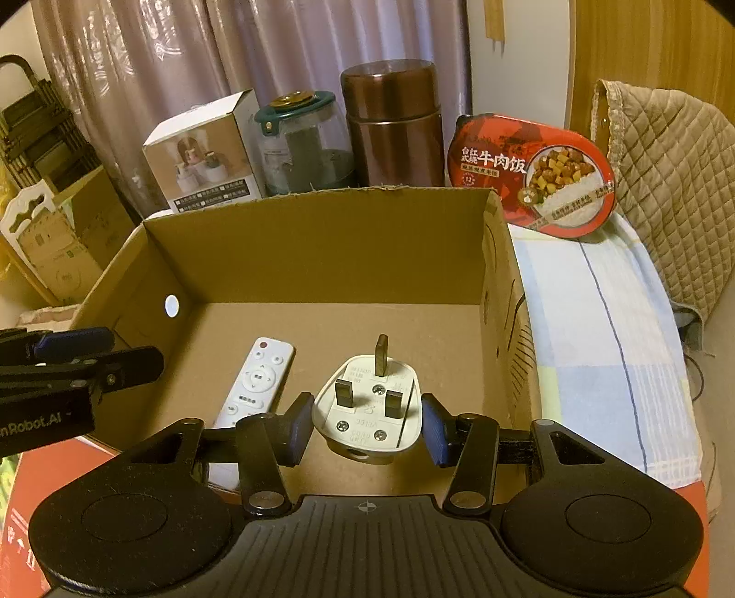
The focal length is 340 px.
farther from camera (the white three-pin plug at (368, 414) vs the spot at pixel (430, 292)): The spot at pixel (430, 292)
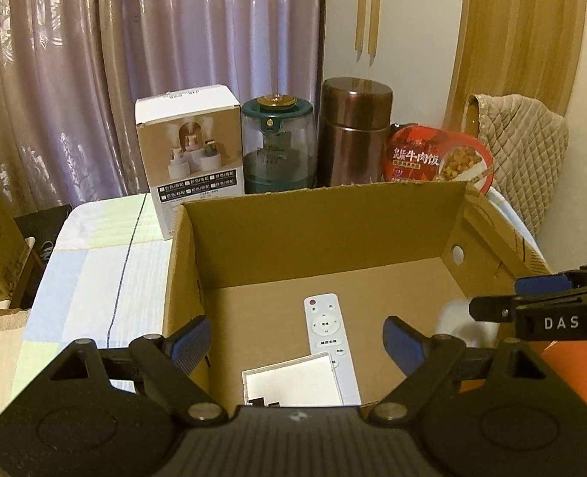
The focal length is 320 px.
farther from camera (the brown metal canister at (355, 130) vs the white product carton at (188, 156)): The brown metal canister
